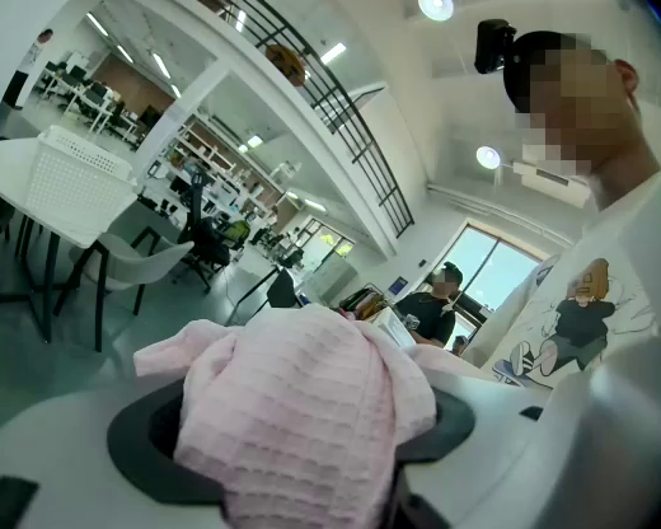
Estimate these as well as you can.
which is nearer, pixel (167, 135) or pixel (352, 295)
Pixel (167, 135)
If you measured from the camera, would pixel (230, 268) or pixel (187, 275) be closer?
Pixel (187, 275)
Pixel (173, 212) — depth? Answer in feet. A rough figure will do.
Approximately 9 feet
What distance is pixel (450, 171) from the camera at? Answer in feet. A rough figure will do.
Approximately 16 feet
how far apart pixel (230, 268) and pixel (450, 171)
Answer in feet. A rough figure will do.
Approximately 20 feet
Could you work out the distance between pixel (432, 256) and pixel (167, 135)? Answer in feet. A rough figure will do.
Approximately 19 feet
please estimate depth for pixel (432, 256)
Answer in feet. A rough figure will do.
Approximately 15 feet
